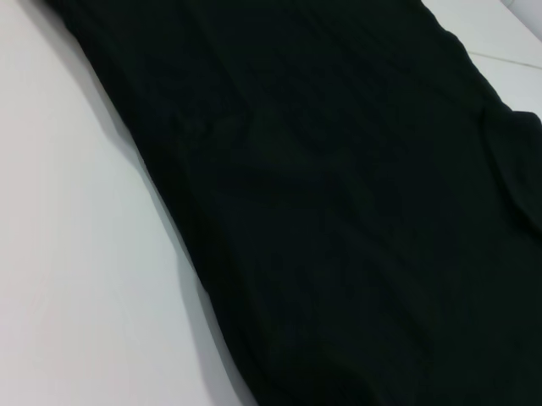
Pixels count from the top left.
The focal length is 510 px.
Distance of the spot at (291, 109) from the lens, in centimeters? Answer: In this image, the depth of the spot at (291, 109) is roughly 36.3 cm.
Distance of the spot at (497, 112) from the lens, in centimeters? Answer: In this image, the depth of the spot at (497, 112) is roughly 52.8 cm.
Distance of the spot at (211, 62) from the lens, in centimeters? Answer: In this image, the depth of the spot at (211, 62) is roughly 35.2 cm.
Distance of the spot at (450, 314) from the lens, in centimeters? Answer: In this image, the depth of the spot at (450, 314) is roughly 30.3 cm.
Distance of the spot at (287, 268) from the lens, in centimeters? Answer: In this image, the depth of the spot at (287, 268) is roughly 26.3 cm.
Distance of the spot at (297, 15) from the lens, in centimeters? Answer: In this image, the depth of the spot at (297, 15) is roughly 47.2 cm.
